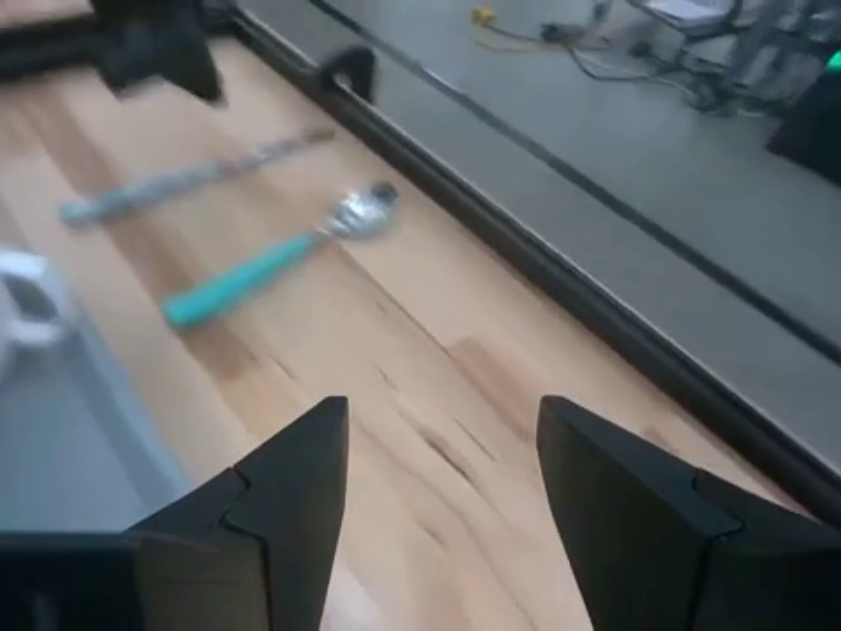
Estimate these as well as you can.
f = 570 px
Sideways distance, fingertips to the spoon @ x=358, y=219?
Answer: left: 3.4 centimeters
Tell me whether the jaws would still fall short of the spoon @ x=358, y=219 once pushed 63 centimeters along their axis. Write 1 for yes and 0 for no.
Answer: 0
